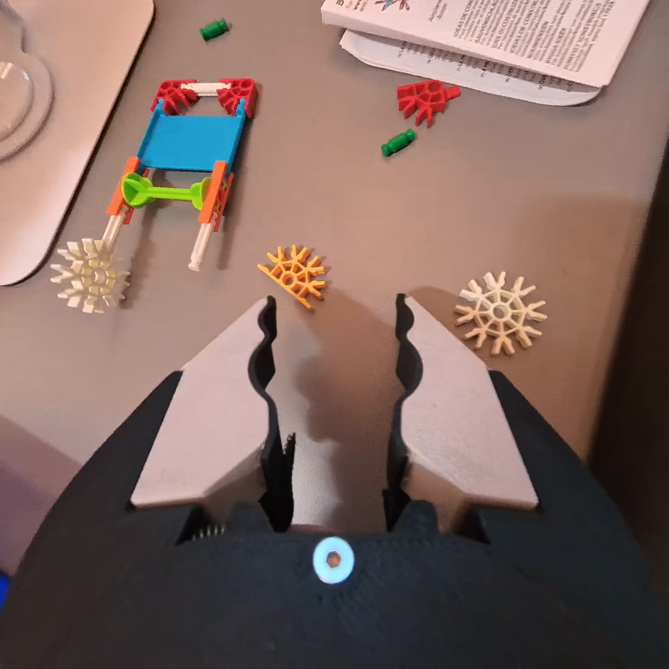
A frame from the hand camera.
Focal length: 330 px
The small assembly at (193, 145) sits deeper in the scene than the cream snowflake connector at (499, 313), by 4.0 centimeters.
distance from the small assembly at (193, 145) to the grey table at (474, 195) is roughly 16.0 centimeters
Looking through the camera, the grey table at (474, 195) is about 16.4 centimeters away.
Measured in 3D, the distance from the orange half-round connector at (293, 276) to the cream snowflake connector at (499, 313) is 10.1 centimeters.
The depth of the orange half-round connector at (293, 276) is 16.7 centimeters.
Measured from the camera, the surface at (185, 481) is 6.5 centimeters away.
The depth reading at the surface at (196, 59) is 21.1 centimeters.
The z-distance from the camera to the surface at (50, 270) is 20.1 centimeters.
